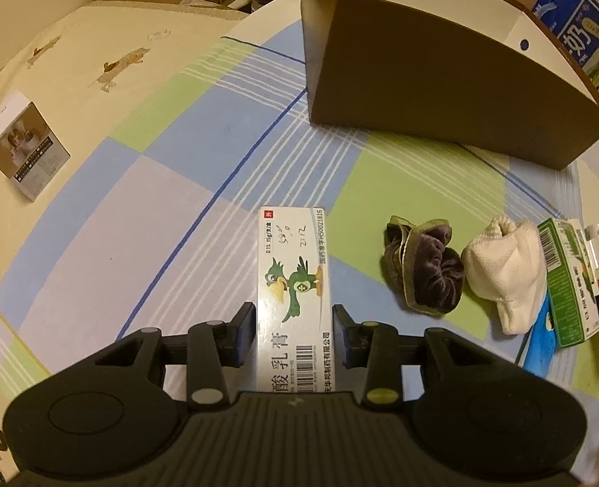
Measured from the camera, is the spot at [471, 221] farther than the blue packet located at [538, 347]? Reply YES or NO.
YES
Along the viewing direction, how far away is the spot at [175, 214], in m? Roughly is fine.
Looks like 0.19 meters.
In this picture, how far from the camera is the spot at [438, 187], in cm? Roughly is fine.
I'd estimate 23 centimeters.
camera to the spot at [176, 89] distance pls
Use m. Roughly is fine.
It's 0.23 meters away.
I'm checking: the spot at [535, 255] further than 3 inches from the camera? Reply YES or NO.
YES
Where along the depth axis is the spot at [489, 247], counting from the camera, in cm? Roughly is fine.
The camera is 17 centimeters from the spot at [489, 247].
